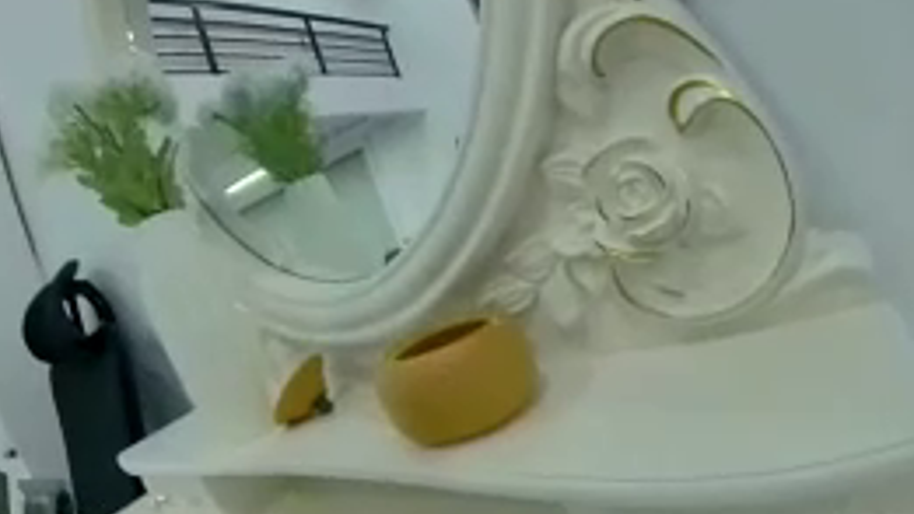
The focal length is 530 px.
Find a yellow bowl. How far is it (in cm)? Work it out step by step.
Pixel: (457, 379)
Endpoints: (388, 414), (533, 352)
Span in pixels = √((533 - 388)² + (414 - 352)²) = 158 px
Physical span ≈ 9.2 cm
Distance = focal length · physical span / span in pixels = 530 · 9.2 / 158 = 30.9 cm
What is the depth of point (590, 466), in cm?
22.8
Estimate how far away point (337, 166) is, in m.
0.53
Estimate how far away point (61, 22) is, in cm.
69.7
